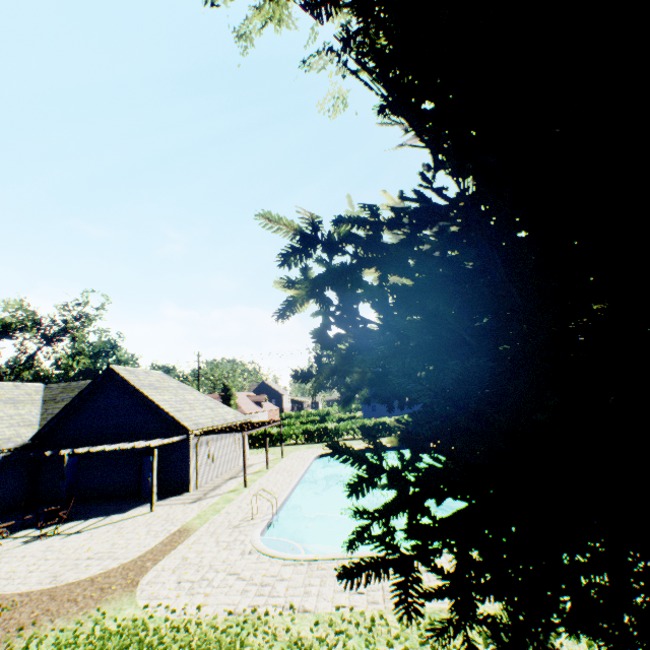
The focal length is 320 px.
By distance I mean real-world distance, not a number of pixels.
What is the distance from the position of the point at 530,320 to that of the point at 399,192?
3.82 m

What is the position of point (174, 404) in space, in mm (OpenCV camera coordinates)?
(-9774, 5167, 21062)

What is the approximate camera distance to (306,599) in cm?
754

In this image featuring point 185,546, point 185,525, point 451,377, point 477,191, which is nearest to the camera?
point 477,191

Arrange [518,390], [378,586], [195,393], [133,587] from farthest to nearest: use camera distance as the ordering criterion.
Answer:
[195,393]
[133,587]
[378,586]
[518,390]

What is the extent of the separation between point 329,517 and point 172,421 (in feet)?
36.9

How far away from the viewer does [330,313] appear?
4.41 m

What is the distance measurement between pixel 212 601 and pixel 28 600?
530cm

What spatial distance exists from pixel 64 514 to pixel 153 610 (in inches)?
524

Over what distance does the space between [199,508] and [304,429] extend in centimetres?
2193

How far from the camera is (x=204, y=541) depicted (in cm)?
1145

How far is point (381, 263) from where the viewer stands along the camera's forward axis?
3.91 m

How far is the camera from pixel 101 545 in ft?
39.3

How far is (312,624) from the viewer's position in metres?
6.70

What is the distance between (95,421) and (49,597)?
13.5 m

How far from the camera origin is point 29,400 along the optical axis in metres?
23.5

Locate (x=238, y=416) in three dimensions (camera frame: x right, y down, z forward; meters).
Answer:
(-7.37, 7.80, 27.58)

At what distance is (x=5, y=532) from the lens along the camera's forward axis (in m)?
14.6

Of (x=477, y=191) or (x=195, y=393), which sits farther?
(x=195, y=393)

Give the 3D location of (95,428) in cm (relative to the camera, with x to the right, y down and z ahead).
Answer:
(-1420, 639, 2016)

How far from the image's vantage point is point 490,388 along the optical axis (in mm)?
4801

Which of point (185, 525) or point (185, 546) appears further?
point (185, 525)

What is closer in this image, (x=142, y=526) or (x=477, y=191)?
(x=477, y=191)
